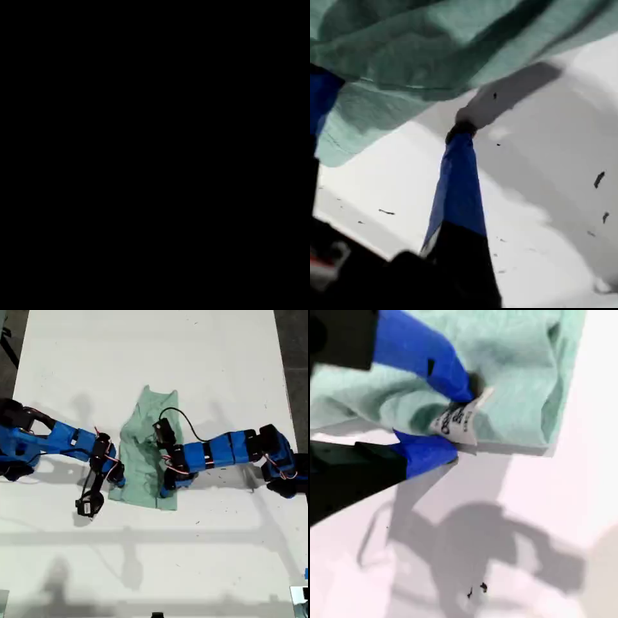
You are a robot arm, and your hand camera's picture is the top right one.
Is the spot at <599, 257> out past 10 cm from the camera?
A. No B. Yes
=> B
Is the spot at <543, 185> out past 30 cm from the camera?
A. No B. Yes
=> A
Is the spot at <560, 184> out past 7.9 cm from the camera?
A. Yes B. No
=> A
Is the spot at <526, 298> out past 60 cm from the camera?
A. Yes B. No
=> B
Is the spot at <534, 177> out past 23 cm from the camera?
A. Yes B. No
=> B
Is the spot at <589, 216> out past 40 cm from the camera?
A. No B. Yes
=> A
